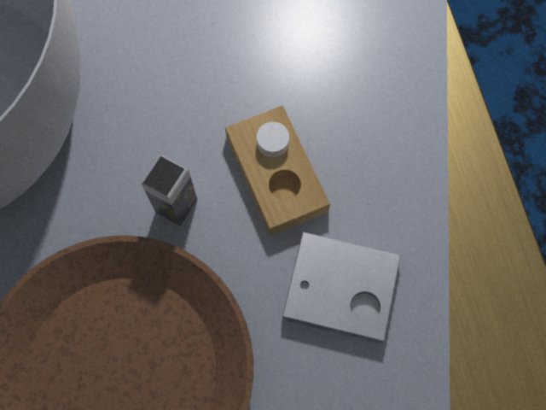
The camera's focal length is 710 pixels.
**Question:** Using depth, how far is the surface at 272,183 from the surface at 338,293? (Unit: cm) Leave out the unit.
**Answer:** 8.3

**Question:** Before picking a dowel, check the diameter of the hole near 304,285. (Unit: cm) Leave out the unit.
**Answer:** 0.6

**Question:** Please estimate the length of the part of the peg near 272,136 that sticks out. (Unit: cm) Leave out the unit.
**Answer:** 0.9

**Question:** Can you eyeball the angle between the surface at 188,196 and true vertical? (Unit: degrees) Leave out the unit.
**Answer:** 0

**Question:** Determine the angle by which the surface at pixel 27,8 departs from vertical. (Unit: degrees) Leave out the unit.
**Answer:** 25

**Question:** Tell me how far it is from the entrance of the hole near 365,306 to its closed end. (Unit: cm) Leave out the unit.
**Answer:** 0.7

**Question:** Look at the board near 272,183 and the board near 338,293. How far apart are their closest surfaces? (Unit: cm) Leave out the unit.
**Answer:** 0.8

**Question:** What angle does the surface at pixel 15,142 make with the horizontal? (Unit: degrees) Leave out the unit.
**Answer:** 88

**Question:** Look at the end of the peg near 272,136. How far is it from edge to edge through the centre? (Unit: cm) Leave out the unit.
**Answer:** 2.0

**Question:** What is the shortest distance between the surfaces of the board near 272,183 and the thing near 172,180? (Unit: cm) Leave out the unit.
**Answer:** 3.3

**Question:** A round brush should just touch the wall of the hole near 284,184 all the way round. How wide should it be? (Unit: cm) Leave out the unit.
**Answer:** 2.0

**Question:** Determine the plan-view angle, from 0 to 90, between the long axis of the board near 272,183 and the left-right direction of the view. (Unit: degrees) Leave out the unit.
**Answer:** 67

